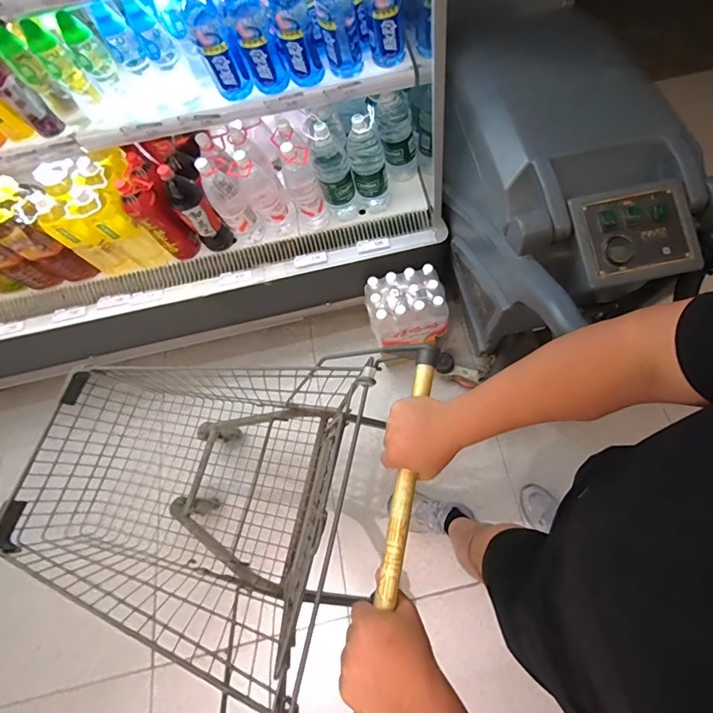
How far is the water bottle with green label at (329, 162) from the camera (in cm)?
119.3
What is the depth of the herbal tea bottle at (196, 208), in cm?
116.8
